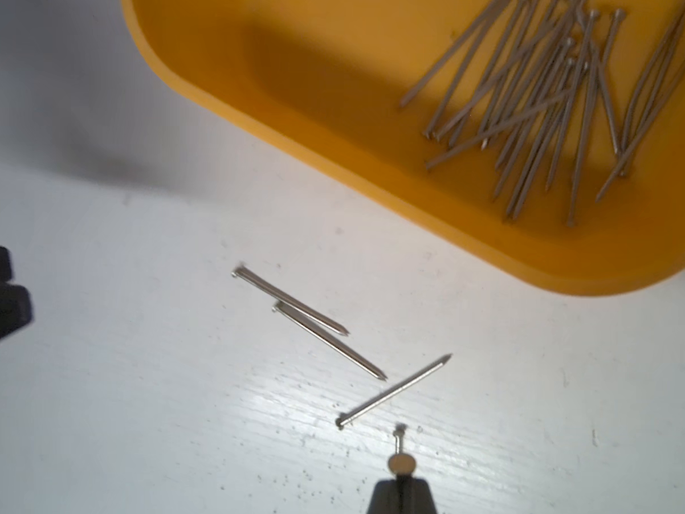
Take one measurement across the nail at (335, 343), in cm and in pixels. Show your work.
Physical span ≈ 7.4 cm
Edges: (275, 303), (386, 377)
Span in the image = √((386 - 275)² + (377 - 303)²) = 133 px
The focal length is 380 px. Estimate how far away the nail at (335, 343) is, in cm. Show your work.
Depth = focal length · physical span / span in the image = 380 · 7.4 / 133 = 21.1 cm
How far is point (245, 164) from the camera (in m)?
0.21
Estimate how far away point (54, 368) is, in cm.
25.2
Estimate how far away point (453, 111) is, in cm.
19.2
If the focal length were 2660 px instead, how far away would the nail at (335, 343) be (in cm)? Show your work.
Depth = focal length · physical span / span in the image = 2660 · 7.4 / 133 = 148.0 cm
